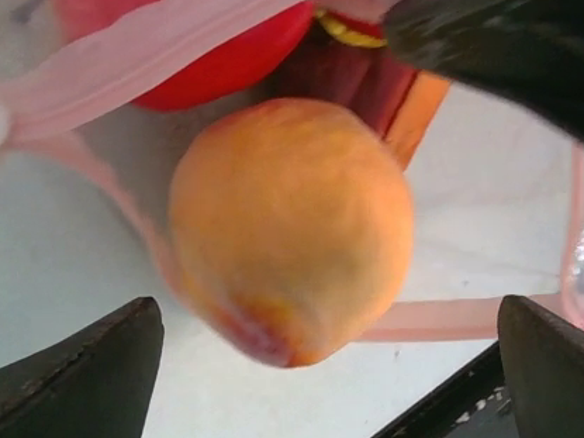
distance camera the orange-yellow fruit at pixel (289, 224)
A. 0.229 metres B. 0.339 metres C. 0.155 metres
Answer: C
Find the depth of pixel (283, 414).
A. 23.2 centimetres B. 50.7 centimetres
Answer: A
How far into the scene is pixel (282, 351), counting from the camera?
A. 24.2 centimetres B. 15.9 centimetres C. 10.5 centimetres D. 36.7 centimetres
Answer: B
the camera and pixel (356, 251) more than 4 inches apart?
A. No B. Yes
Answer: B
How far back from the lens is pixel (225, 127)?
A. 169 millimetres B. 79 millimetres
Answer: A
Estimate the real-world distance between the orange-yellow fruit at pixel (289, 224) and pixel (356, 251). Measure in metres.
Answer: 0.019 metres
